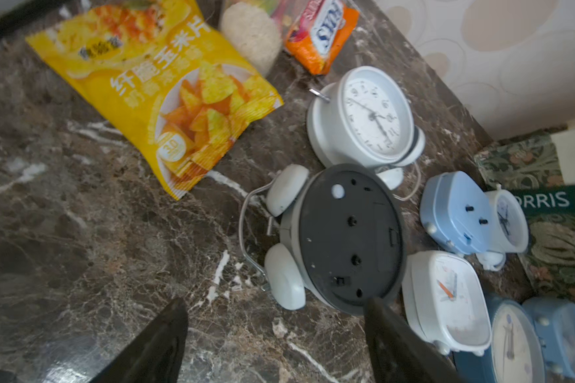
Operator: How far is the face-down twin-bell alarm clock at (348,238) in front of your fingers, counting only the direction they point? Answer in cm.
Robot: 8.4
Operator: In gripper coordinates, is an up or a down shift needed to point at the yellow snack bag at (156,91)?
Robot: up
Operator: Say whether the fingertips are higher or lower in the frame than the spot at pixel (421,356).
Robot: Higher
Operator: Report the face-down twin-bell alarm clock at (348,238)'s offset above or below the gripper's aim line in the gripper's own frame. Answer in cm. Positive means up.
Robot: -3.2
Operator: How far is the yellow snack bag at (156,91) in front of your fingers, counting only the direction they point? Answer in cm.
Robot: 11.6
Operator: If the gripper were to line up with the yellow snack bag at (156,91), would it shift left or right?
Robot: left
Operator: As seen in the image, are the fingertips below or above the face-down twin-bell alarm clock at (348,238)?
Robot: Below
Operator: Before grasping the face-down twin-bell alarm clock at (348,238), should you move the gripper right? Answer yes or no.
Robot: Yes
